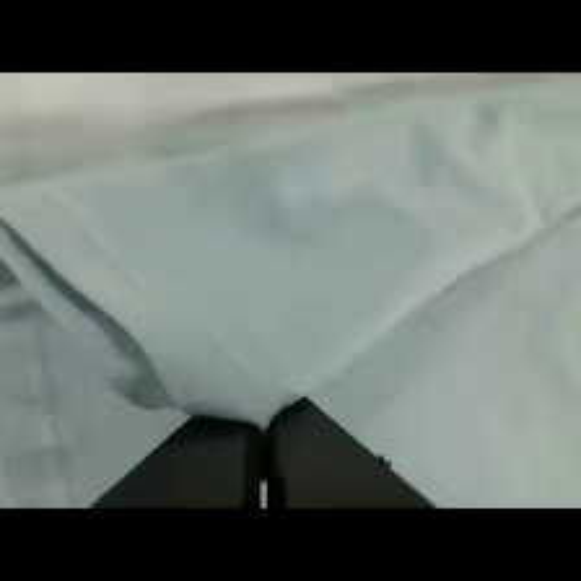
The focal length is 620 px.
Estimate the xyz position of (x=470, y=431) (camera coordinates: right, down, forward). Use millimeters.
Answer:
(98, 64, 305)

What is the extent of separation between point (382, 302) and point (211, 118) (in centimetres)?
11.1

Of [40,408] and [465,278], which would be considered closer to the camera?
[40,408]

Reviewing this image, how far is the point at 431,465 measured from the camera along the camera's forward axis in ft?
0.97

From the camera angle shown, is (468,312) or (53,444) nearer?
(53,444)

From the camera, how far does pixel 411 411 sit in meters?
0.29

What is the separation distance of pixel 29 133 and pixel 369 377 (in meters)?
0.17

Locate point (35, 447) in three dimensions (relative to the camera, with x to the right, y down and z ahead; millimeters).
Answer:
(-83, 52, 219)

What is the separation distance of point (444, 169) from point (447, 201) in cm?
1.4

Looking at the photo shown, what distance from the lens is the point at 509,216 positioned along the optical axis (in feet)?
1.00

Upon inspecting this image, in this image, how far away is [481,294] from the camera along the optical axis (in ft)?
0.99

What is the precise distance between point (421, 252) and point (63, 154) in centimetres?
16.1

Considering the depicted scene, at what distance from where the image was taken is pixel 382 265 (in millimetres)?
281

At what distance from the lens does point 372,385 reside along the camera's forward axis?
0.28m

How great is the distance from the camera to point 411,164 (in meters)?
0.28

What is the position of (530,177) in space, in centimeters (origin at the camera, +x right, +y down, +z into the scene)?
(12.8, -6.1, 30.7)

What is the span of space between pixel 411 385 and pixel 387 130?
116 millimetres

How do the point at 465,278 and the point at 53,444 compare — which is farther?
the point at 465,278

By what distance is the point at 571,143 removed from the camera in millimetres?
316

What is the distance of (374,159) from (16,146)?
0.15 m

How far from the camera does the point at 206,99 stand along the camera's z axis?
0.23 meters
